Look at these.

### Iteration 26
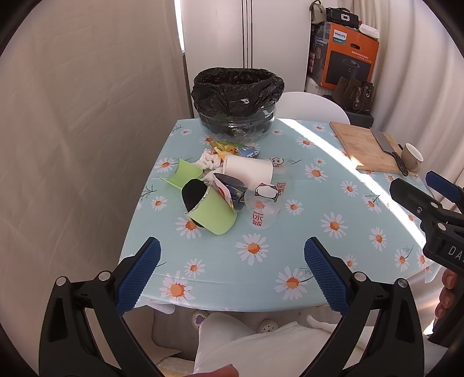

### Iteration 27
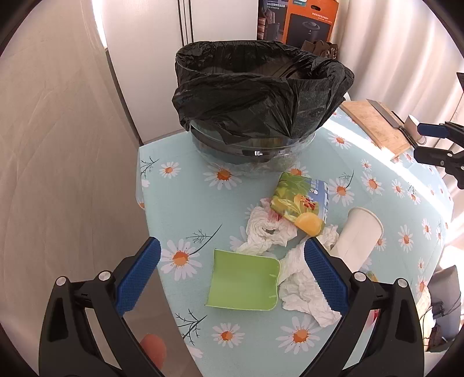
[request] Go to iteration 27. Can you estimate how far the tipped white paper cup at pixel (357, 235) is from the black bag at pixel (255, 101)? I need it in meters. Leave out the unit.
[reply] 0.210

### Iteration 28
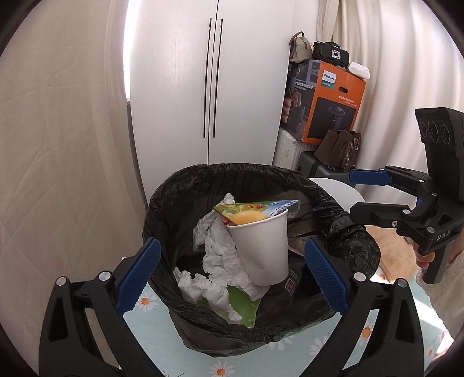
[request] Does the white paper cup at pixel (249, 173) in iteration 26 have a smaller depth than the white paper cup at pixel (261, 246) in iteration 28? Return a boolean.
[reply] false
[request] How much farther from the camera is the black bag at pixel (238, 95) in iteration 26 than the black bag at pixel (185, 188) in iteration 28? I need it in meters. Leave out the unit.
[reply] 0.137
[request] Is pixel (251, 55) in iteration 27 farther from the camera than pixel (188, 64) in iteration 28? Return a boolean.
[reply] false
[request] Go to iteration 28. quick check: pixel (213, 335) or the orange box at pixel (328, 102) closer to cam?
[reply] pixel (213, 335)
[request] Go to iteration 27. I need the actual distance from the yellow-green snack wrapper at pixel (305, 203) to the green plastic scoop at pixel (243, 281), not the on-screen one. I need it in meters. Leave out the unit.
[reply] 0.132
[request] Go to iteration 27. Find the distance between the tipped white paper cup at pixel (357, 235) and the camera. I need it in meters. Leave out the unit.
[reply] 0.191
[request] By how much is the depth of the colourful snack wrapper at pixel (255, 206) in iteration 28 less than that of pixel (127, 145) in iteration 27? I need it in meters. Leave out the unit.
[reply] 0.593
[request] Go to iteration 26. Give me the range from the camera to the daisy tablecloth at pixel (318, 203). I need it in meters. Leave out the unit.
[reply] 0.377
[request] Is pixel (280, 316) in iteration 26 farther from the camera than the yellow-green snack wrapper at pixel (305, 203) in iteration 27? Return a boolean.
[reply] true
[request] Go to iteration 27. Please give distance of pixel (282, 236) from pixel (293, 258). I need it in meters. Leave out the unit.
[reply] 0.034
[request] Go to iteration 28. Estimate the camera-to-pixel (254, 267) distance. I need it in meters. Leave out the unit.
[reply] 0.216
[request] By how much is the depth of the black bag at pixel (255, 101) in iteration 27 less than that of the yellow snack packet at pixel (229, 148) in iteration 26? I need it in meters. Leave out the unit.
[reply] 0.263
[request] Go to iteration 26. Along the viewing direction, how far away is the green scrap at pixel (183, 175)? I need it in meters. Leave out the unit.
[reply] 0.429
